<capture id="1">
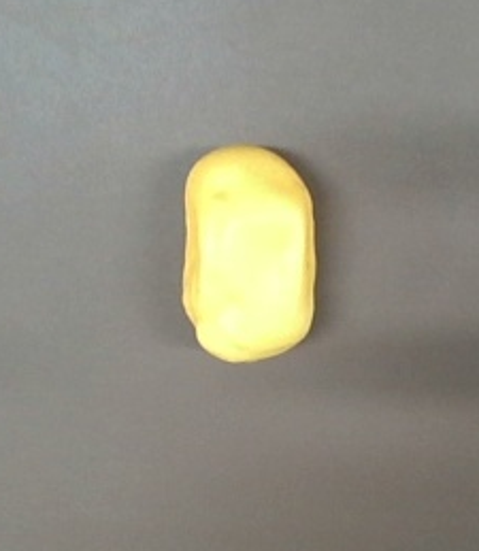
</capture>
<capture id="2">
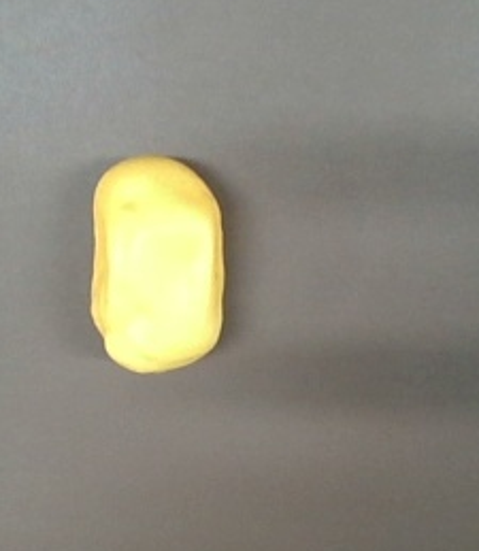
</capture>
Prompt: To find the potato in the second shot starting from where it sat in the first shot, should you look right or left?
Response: Left.

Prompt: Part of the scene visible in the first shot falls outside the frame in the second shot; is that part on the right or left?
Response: Left.

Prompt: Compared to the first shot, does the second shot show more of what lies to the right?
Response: Yes.

